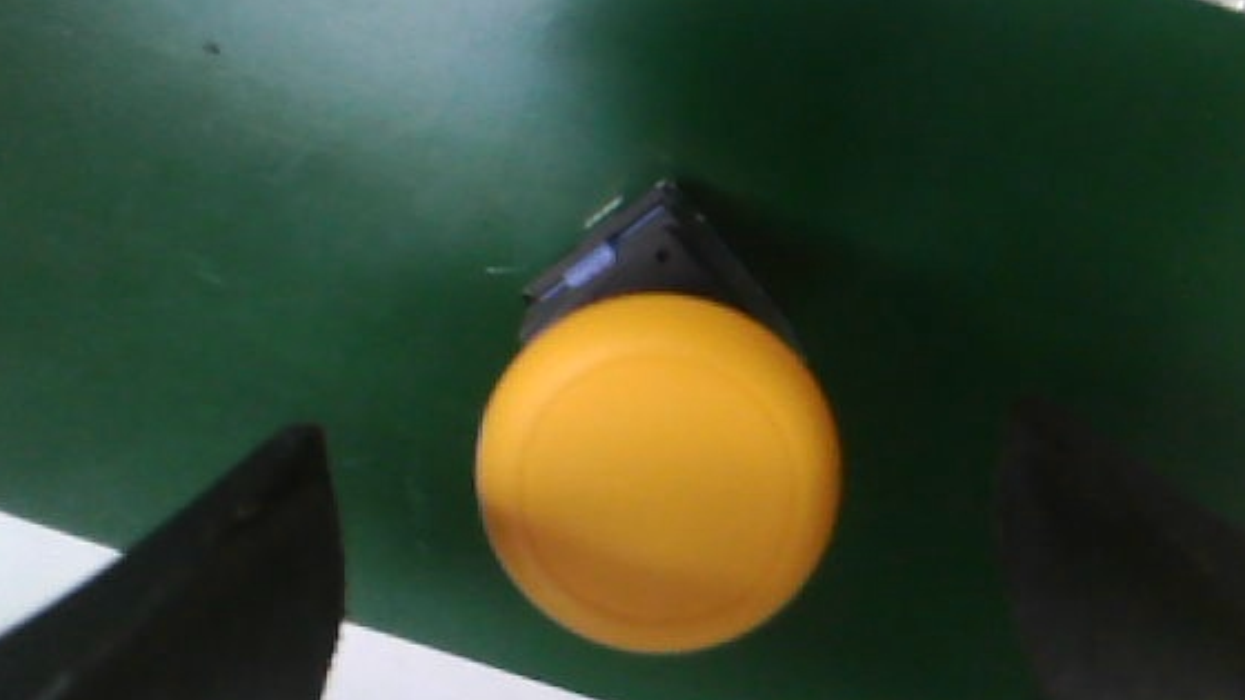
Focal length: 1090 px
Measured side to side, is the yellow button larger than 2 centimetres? Yes.
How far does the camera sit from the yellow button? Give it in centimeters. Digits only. 11.2
